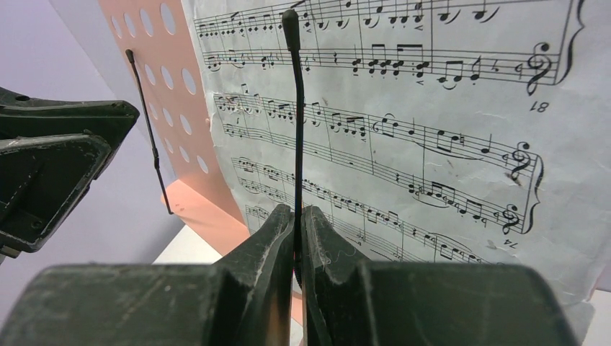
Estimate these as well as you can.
Prompt: Less than 33 cm from the camera: is that where the surface at column 284, row 198 is?
Response: Yes

Prompt: How far would I have to move to get from the surface at column 258, row 251 to the surface at column 323, row 21 in a straight line (centimetres)?
Response: About 9.3 cm

Prompt: I want the one farther from the camera, the surface at column 591, row 82 or the surface at column 123, row 82.
Response: The surface at column 123, row 82

Prompt: In terms of depth, which comes first from the camera: the surface at column 97, row 211 or the surface at column 320, row 143?
Response: The surface at column 320, row 143

Prompt: For the log: distance between the surface at column 97, row 211 and the surface at column 320, row 143 (centimetres)?
Response: About 84.1 cm

